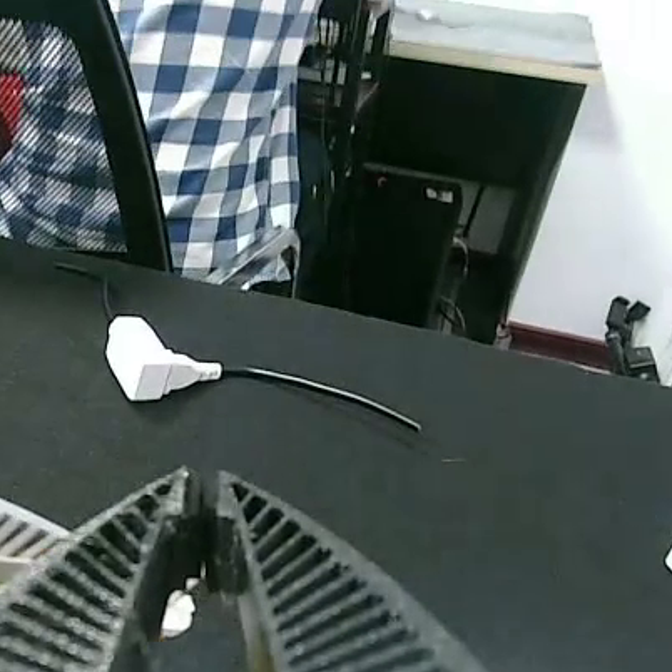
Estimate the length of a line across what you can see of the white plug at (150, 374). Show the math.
Real span ≈ 3.3 cm
Endpoints: (135, 400), (166, 349)
Span in the image = √((166 − 135)² + (400 − 349)²) = 60 px
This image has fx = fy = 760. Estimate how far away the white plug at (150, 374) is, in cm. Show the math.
Distance from the camera = focal length × real span / span in the image = 760 × 3.3 / 60 = 41.8 cm
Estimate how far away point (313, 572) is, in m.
0.101
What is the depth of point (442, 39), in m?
1.381
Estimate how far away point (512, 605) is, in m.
0.313
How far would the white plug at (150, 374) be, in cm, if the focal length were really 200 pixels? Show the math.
Distance from the camera = focal length × real span / span in the image = 200 × 3.3 / 60 = 11.0 cm
